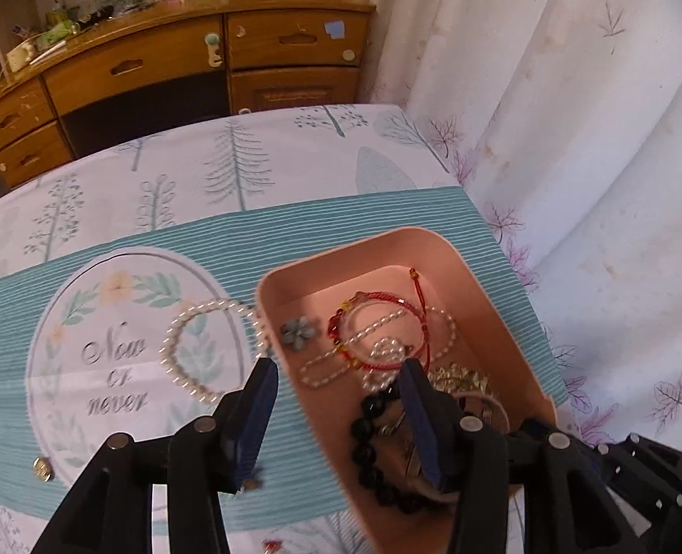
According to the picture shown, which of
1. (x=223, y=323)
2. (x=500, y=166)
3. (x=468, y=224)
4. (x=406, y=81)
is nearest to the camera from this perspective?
(x=223, y=323)

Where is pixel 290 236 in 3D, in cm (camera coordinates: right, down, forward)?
(-4.2, -3.4, 25.4)

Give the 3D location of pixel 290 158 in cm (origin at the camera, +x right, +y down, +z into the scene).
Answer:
(-5.2, -12.4, 30.3)

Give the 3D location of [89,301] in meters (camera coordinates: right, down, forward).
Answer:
(-0.215, 0.020, 0.199)

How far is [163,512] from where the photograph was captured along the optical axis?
13.6 cm

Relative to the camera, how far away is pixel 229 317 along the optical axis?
213mm

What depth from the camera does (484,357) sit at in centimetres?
20.9

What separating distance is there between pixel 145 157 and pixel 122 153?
1.85 inches

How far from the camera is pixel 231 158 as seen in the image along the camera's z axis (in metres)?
0.295

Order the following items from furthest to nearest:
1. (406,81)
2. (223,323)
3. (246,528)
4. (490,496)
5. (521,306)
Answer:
(406,81), (521,306), (223,323), (246,528), (490,496)

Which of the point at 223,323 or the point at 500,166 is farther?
the point at 500,166

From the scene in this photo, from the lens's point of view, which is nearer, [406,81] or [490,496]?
[490,496]

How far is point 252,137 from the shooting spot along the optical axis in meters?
0.316

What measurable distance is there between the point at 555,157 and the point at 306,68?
709mm

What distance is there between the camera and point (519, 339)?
23.4cm

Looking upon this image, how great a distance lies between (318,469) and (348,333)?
0.097 metres

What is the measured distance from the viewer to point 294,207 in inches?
10.65

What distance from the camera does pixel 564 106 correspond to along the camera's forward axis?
0.269 meters

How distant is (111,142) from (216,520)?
1.056m

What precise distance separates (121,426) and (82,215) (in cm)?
22.5

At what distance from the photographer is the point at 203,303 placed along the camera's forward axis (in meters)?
0.215

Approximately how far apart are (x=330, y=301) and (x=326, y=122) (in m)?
0.239

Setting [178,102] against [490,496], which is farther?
[178,102]
